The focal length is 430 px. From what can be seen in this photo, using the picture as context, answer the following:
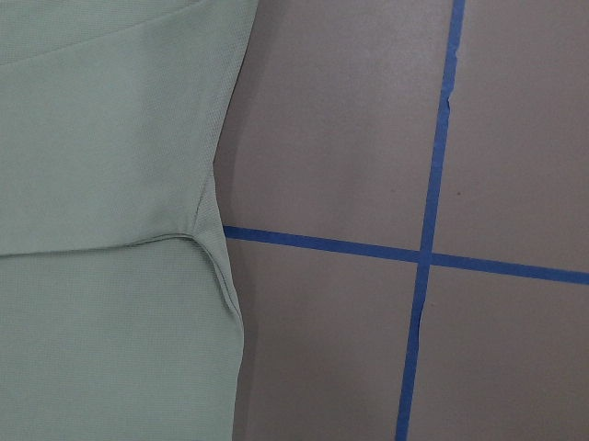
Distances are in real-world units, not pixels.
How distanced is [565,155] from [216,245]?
299 millimetres

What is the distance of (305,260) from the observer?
14.01 inches

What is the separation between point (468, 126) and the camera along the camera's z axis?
1.168 feet

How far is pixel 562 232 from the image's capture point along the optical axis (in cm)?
35.2

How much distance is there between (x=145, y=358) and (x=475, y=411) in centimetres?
27.5

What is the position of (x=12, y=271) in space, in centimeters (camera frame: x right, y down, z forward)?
(-23.7, 4.4, 35.5)

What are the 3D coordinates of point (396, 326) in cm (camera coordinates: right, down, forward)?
(8.3, 8.9, 35.2)

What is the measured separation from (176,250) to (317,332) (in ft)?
0.449

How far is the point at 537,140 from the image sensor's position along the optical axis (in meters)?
0.354

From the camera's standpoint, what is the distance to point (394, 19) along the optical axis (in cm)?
36.0

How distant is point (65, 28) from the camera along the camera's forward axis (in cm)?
36.5

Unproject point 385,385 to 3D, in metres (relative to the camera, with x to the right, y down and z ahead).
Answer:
(0.074, 0.138, 0.351)

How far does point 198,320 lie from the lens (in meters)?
0.355

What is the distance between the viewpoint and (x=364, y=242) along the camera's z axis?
355mm

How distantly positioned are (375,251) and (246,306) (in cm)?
11.8

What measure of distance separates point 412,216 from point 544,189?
111 millimetres

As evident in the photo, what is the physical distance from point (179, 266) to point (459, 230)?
236 mm

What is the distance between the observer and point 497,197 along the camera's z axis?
35.4cm
